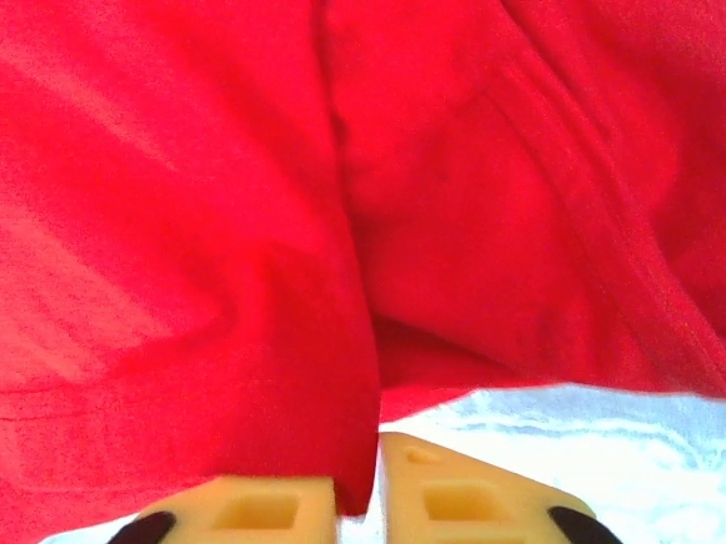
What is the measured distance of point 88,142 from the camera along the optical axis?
0.390ft

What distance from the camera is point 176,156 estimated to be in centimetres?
11.7

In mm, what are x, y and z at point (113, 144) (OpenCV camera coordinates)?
(-61, -32, 118)

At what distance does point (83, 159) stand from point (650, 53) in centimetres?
13.5

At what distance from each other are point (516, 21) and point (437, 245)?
5.3 centimetres

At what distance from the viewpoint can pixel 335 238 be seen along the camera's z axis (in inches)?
4.74

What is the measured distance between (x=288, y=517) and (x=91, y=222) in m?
0.090

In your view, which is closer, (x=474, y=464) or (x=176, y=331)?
(x=474, y=464)

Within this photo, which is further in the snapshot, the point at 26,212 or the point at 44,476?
the point at 44,476

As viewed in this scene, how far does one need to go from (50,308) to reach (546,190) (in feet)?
0.430

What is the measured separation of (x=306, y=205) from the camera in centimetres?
11.8

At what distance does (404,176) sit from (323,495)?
0.245ft

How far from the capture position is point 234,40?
0.111 metres

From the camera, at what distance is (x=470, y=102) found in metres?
0.113

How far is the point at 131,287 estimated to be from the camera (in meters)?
0.124

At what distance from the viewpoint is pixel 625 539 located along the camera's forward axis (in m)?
0.132

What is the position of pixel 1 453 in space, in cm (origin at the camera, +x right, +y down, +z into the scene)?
(-10.7, 5.4, 14.2)

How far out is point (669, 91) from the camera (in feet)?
0.357

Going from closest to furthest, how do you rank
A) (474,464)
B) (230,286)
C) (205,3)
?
1. (474,464)
2. (205,3)
3. (230,286)

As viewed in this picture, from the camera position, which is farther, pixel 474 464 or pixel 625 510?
pixel 625 510

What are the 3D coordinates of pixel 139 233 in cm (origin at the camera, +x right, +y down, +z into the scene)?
(-5.8, -1.0, 12.4)

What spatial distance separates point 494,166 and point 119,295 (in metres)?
0.099

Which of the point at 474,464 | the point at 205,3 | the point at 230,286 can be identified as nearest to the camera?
the point at 474,464
